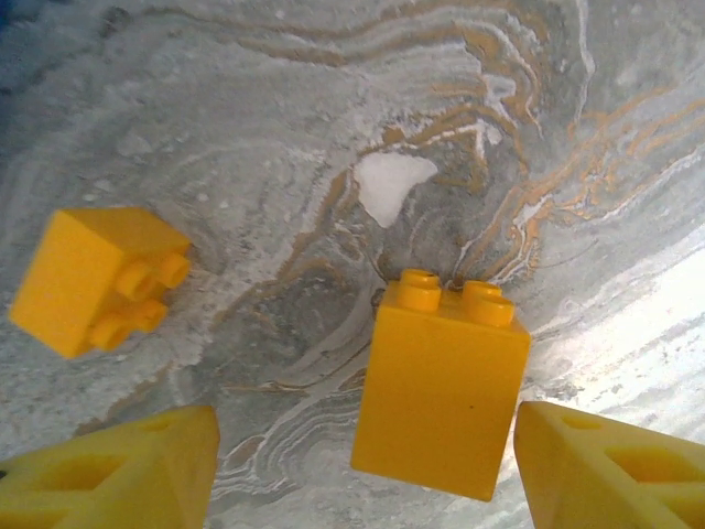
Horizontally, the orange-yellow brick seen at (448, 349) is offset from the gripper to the right.
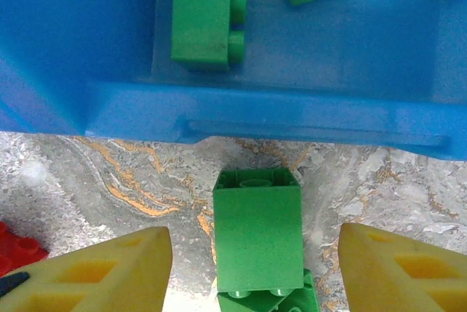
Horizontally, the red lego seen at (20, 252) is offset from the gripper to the left.
